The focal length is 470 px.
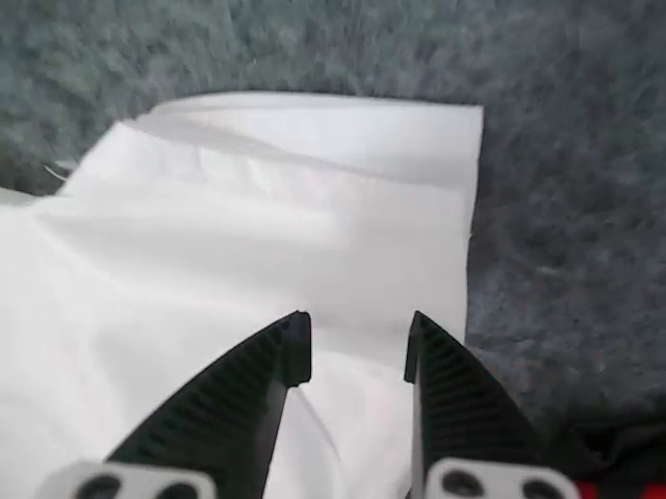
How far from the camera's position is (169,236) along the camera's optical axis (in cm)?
16.0

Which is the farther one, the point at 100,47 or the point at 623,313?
the point at 623,313

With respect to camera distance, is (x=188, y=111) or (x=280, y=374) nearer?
(x=280, y=374)

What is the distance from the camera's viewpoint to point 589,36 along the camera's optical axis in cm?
14.6

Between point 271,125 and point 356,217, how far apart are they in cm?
4.1

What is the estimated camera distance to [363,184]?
0.516 feet

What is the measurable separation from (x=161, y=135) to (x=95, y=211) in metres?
0.04

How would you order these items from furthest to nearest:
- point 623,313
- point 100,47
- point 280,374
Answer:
point 623,313 > point 100,47 > point 280,374

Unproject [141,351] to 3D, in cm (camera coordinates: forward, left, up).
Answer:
(17.1, 7.3, -3.7)

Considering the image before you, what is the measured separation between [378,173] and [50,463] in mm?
170

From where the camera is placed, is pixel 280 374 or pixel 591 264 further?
pixel 591 264

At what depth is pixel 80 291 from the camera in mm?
164

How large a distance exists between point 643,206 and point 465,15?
0.09 meters

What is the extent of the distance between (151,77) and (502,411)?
136mm

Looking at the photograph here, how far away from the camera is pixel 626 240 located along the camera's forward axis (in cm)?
16.5

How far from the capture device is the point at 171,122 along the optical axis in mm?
150

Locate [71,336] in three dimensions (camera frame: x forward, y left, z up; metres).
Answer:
(0.169, 0.097, -0.031)

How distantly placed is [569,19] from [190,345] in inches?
6.53

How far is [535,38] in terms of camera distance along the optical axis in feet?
0.48

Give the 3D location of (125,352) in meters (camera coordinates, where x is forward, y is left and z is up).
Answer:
(0.171, 0.079, -0.038)

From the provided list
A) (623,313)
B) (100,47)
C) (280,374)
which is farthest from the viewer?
(623,313)

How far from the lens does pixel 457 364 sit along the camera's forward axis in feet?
0.35

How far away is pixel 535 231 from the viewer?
0.535ft
